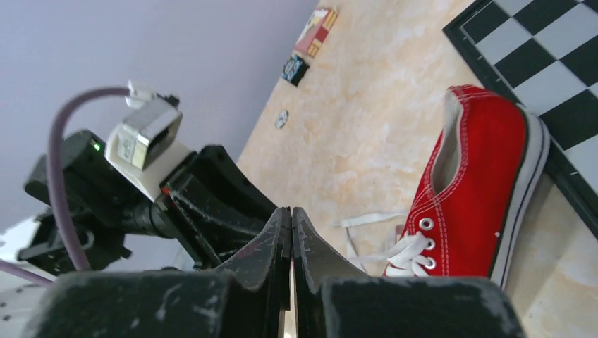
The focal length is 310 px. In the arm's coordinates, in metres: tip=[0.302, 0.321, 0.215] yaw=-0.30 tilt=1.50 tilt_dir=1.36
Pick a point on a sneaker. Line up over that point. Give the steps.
Sneaker: pixel (484, 167)
Spot straight below the gripper: (435, 269)
Offset right in the image ≈ 0.059 m
Offset up in the image ≈ 0.056 m
Image right, in the arm's axes = (cos(yaw), sin(yaw)) = (cos(-0.30), sin(-0.30)) = (0.955, -0.296)
Image up, in the arm's axes = (-sin(yaw), cos(yaw)) = (0.296, 0.955)
Move = offset right × image right + offset up × image up = 0.059 × (0.955, -0.296) + 0.056 × (0.296, 0.955) = (0.073, 0.036) m
Target = tip + move = (0.302, 0.321) + (0.073, 0.036) = (0.375, 0.357) m
Distance to move = √(0.073² + 0.036²) = 0.081 m
Lined up already (within 0.02 m)? 0.081 ≥ 0.02, so no
